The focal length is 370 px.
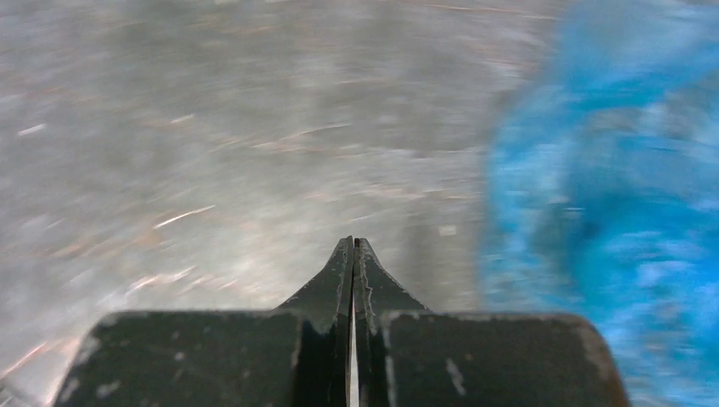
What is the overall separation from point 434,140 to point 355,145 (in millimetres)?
44

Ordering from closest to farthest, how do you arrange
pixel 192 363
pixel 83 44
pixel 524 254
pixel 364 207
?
pixel 192 363 → pixel 524 254 → pixel 364 207 → pixel 83 44

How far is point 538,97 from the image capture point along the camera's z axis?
195mm

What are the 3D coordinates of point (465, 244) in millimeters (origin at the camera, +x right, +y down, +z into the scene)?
(59, 22, 201)

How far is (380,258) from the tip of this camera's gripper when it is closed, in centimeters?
6.1

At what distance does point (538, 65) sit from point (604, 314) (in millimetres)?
128

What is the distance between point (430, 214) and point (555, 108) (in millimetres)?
87

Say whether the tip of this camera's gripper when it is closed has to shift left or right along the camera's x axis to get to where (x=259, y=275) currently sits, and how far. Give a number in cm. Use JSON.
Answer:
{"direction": "left", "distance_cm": 5.7}

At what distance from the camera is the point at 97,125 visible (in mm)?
230

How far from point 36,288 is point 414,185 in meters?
0.252

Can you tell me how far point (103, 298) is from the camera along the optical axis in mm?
231

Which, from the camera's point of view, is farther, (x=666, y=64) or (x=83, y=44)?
(x=83, y=44)

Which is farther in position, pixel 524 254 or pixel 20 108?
pixel 20 108

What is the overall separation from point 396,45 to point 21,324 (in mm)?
297

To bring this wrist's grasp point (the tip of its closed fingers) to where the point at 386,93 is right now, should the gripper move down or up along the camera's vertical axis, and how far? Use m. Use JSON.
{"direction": "up", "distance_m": 0.079}

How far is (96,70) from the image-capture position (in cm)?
23.0

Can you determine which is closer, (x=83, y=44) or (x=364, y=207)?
(x=364, y=207)

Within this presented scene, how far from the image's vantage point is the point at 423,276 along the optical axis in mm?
204

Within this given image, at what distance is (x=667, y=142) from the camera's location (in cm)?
18.7

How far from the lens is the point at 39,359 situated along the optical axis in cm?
23.8

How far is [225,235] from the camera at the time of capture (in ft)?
0.720

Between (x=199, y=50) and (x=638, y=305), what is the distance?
10.25 inches

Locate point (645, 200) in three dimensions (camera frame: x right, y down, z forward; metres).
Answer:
(0.133, -0.002, 0.168)

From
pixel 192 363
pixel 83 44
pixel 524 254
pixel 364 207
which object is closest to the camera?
pixel 192 363

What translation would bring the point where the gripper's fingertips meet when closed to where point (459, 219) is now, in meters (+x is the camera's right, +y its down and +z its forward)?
(0.058, -0.009, 0.052)

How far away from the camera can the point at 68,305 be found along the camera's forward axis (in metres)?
0.234

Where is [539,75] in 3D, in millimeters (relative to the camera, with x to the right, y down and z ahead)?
(97, -69, 195)
